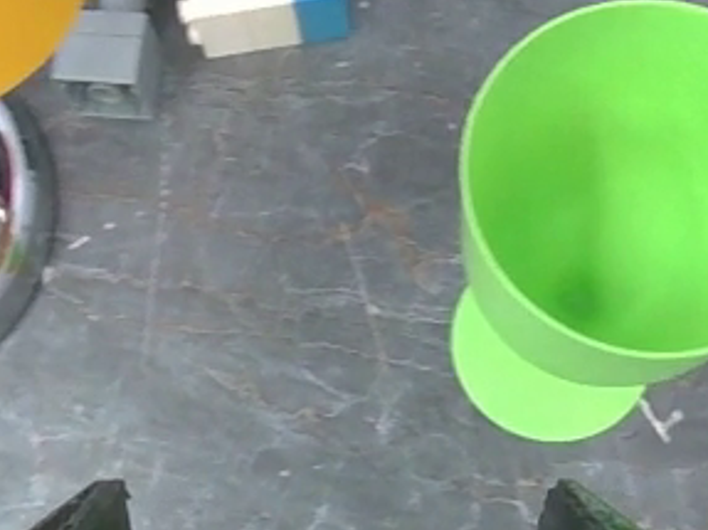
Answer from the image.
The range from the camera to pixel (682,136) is 28.6cm.
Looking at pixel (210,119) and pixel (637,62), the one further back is pixel (210,119).
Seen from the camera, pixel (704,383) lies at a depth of 38.6cm.
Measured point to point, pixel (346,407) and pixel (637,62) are 17.6cm apart.
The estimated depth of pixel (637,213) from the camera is 31.7cm.
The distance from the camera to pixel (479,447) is 38.3cm.
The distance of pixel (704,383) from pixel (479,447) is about 8.5cm.
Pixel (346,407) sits 39.0cm from the camera.
